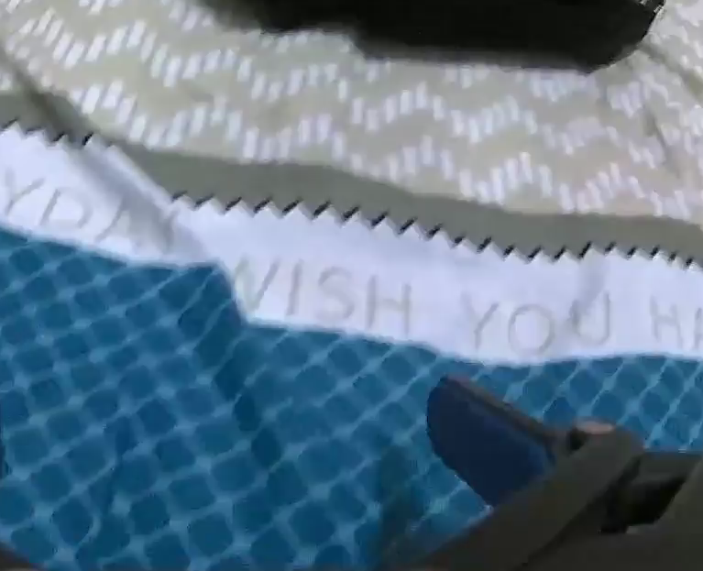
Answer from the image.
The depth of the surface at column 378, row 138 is 23.3 centimetres.
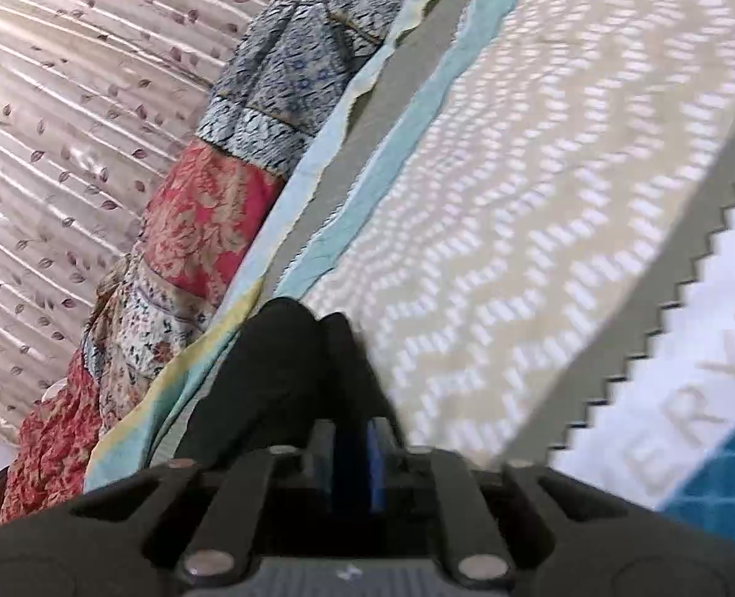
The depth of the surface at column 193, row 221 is 64.4 centimetres.
